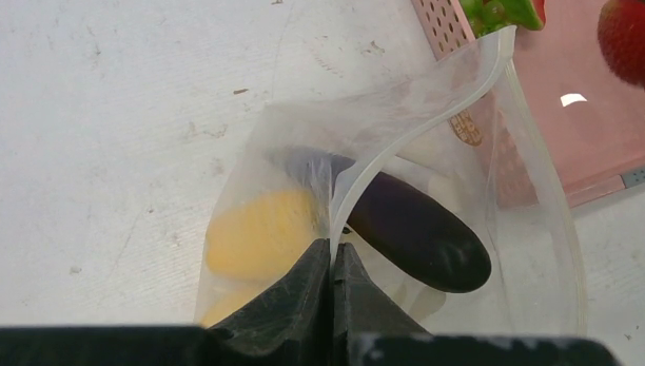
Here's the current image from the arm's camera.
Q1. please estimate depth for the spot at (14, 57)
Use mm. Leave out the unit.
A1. 397

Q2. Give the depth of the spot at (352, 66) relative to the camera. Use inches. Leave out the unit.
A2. 16.1

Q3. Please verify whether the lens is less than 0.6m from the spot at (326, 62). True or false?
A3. true

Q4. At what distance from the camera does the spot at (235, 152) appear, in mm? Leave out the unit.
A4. 387

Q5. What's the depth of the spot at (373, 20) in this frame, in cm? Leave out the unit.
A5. 41.9

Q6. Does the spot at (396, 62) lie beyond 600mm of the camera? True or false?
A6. false

